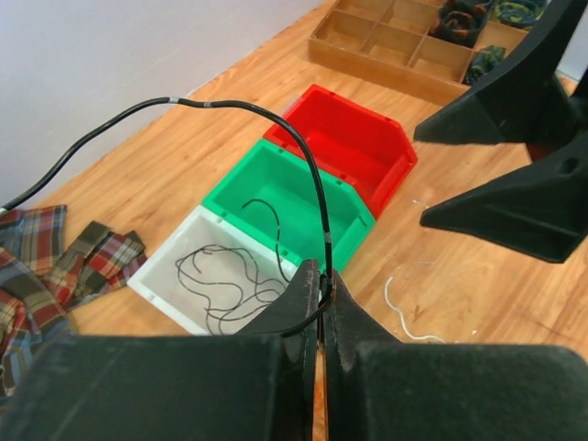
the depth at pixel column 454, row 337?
Close to 463 mm.
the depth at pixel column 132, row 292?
Close to 522 mm.
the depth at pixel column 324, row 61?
Close to 684 mm.
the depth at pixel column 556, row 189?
Close to 184 mm.
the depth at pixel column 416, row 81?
Close to 624 mm.
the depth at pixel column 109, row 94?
Close to 575 mm.
